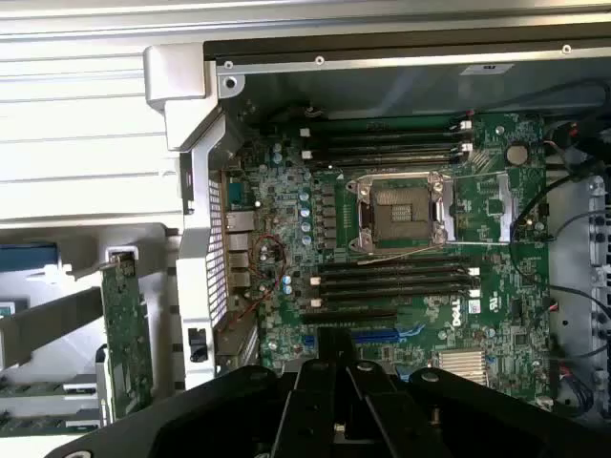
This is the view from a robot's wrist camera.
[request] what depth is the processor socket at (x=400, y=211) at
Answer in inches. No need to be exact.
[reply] around 14 in
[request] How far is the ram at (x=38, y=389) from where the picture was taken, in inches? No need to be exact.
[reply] around 14 in
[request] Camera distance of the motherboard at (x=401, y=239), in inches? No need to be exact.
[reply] around 14 in
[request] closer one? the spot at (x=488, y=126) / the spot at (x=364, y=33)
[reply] the spot at (x=364, y=33)
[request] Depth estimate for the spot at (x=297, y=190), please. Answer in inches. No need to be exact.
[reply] around 14 in
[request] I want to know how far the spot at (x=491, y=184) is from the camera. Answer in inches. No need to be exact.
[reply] around 14 in
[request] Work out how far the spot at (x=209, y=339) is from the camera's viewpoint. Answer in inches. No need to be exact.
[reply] around 8 in
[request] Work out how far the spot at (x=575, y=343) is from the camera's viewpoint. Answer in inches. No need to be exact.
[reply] around 14 in
